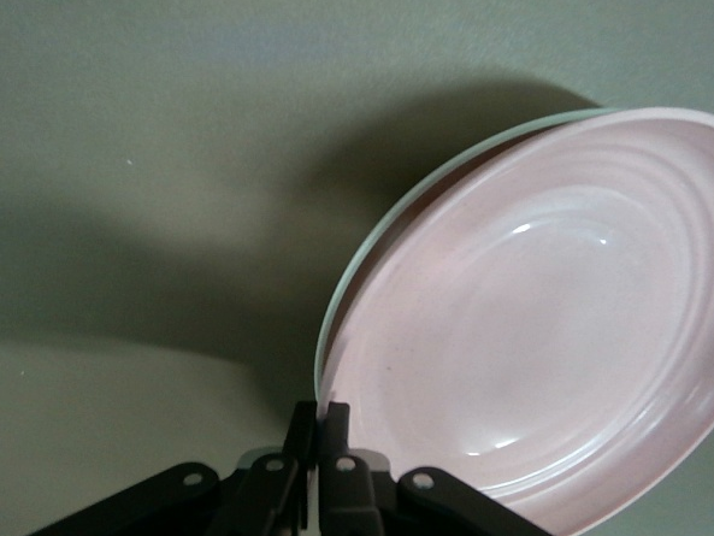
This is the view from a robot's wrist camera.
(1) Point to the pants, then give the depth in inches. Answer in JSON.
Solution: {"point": null, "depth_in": null}
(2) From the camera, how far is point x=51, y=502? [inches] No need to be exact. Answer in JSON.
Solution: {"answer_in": 8}
